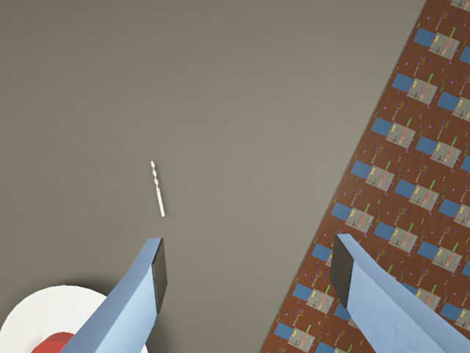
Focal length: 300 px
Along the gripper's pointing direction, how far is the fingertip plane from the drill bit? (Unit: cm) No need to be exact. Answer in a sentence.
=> Measured along the approach axis, the fingertips are short of the drill bit by 21 cm.
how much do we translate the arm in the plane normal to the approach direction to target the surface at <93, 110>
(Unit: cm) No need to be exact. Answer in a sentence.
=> In the wrist camera view, aligning the jaws with the surface at <93, 110> takes a move of 16 cm left and 3 cm up.
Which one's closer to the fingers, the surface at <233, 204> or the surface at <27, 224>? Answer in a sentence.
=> The fingertips lie closer to one of the surface at <233, 204> and the surface at <27, 224>: the surface at <233, 204>.
